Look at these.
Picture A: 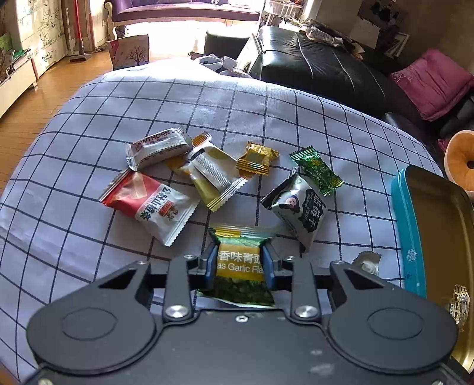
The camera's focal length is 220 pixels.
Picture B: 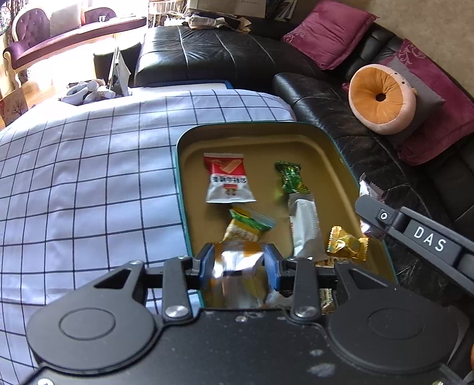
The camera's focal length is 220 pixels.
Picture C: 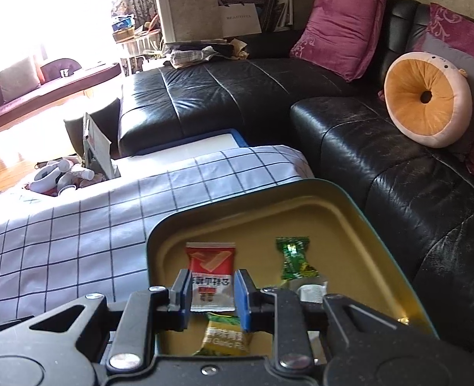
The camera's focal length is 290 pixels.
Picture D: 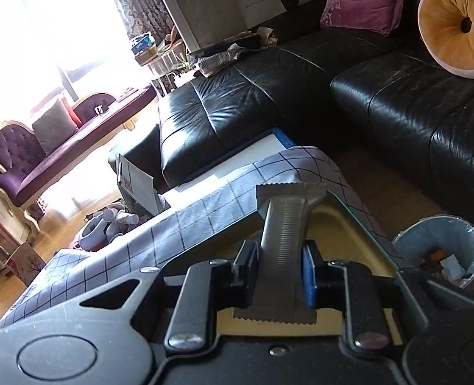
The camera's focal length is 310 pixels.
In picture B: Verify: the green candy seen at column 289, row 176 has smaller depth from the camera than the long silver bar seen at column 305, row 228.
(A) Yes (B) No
(B)
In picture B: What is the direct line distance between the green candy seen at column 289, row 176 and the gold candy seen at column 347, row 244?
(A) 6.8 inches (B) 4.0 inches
(B)
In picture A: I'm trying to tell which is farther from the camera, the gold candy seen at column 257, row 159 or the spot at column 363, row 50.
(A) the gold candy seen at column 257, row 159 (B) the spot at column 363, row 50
(B)
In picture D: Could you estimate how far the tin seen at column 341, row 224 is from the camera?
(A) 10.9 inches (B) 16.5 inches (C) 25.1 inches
(A)
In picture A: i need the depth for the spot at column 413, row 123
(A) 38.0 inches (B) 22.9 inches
(A)
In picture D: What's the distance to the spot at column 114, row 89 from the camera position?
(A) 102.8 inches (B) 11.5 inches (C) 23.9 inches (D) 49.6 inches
(A)
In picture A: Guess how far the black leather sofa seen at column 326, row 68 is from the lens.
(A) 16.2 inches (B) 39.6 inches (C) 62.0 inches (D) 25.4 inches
(B)
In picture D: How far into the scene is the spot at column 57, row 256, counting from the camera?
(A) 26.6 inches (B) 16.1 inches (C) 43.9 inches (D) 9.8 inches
(A)
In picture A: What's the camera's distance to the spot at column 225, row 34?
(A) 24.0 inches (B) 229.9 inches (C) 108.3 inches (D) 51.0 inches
(D)
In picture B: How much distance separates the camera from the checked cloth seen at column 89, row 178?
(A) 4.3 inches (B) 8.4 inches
(B)
